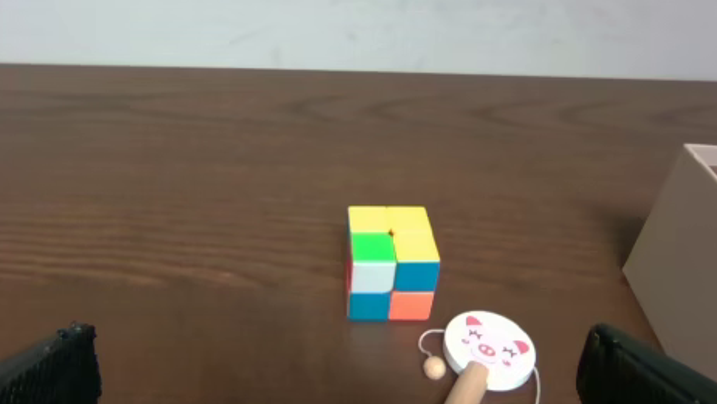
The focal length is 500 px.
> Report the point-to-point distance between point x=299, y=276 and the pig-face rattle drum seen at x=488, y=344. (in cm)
12.6 cm
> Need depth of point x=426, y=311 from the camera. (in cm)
30.9 cm
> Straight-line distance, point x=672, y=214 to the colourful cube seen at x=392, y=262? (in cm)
16.6 cm
